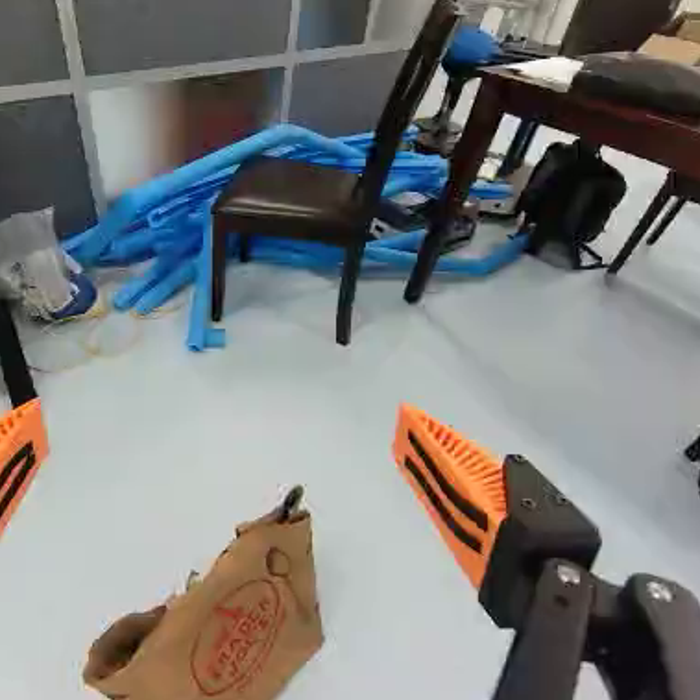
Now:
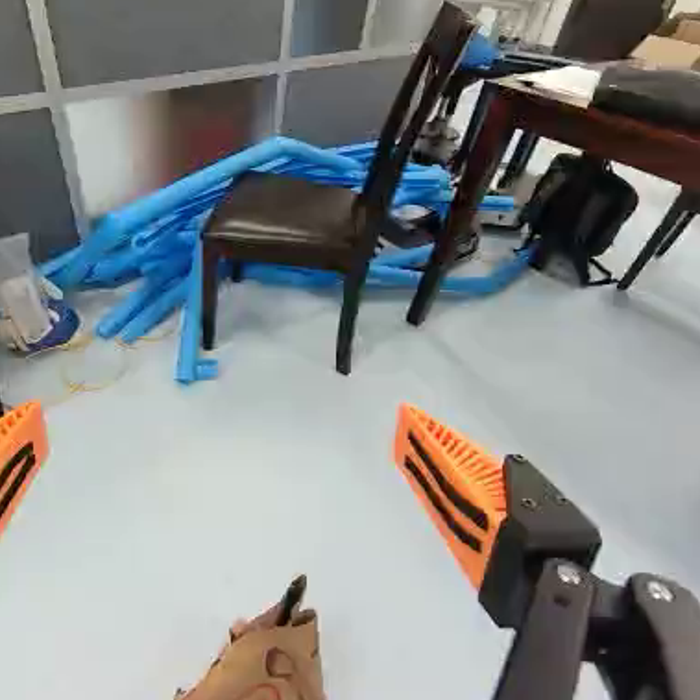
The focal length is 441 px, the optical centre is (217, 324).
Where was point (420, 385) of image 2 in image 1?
[414, 355]
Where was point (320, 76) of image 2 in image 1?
[325, 68]
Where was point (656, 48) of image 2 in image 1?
[659, 46]
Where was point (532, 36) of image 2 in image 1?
[539, 35]
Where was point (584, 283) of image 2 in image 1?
[576, 267]
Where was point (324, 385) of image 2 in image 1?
[323, 356]
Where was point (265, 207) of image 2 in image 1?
[271, 188]
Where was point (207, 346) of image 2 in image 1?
[216, 317]
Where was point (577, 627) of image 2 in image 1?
on the gripper
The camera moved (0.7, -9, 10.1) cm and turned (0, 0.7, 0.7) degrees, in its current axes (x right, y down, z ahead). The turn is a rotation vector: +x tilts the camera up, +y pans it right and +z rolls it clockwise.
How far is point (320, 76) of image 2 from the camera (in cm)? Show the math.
Same point in image 1: (325, 68)
Lens distortion: small
Without the rotation = (325, 68) rotated by (0, -0.7, -0.7) degrees = (316, 67)
Shift in y = 67 - 76 = -9 px, too small to triangulate
Depth ≈ 172.8 cm
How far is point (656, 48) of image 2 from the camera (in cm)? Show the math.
Same point in image 1: (659, 46)
Lens distortion: too large to triangulate
Depth ≈ 375.8 cm
